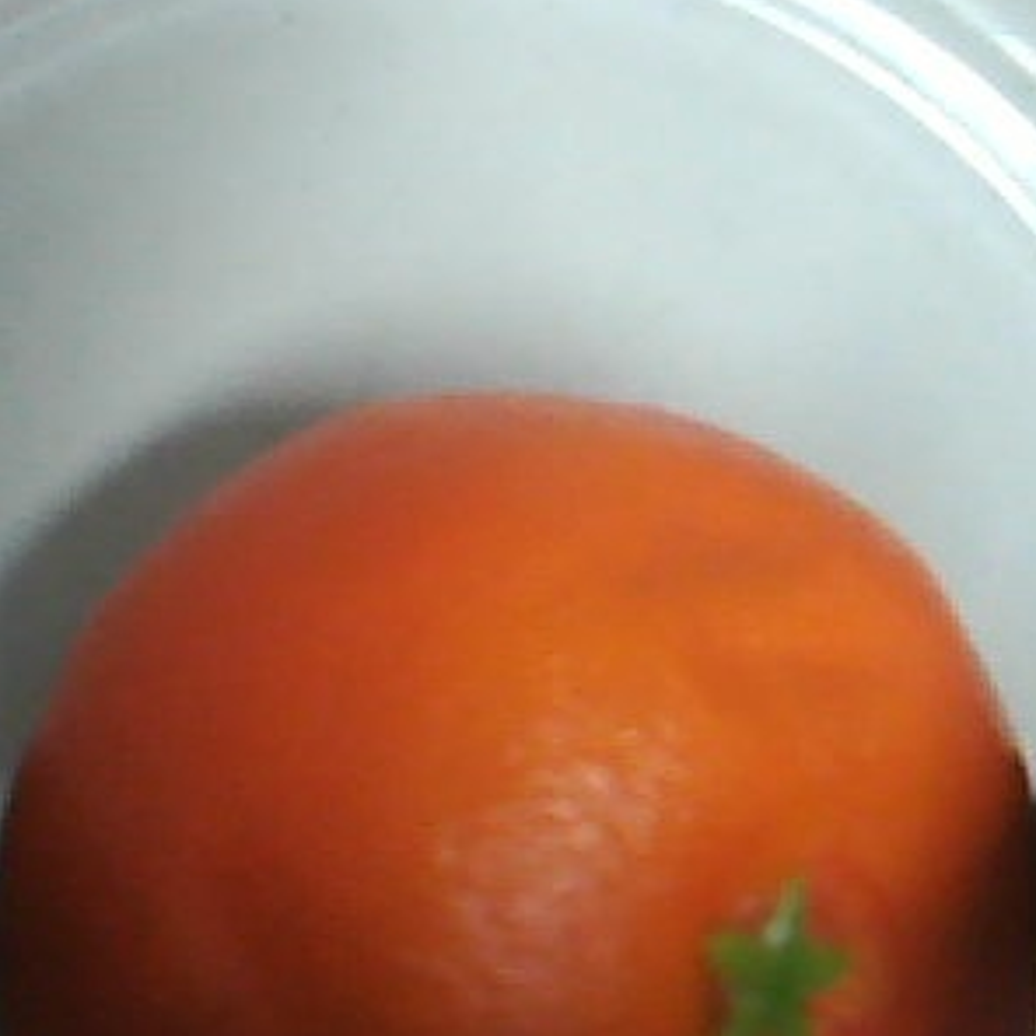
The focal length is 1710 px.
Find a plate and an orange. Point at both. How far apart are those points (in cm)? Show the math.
Plate: pixel (64, 68), depth ≈ 15.1 cm
Orange: pixel (516, 887), depth ≈ 9.2 cm
Offset across the image ≈ 6.8 cm
Depth offset = 15.1 - 9.2 = 5.9 cm
Straight-line distance = sqrt(offset across the image^2 + depth offset^2) = sqrt(6.8^2 + 5.9^2) = 9.0 cm
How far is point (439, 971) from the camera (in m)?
0.091
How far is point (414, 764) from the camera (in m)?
0.095
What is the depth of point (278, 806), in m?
0.095
